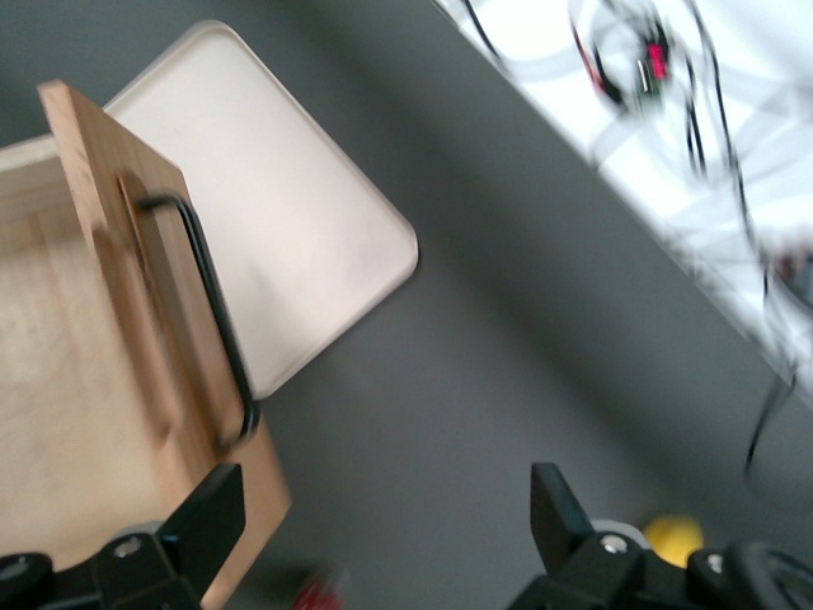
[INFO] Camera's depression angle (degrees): 88
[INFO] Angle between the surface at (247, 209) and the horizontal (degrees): 0
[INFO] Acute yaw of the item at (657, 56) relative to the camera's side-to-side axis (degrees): 77
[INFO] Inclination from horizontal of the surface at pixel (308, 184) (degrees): 1
